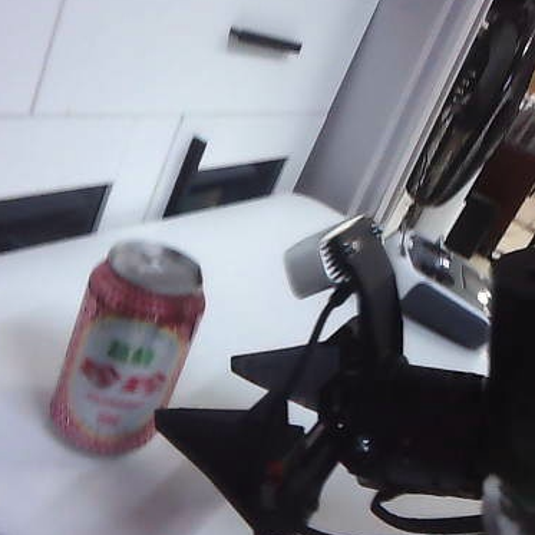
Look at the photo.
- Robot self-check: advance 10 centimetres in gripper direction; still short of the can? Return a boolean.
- true
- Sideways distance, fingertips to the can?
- Should be 7.8 centimetres left.
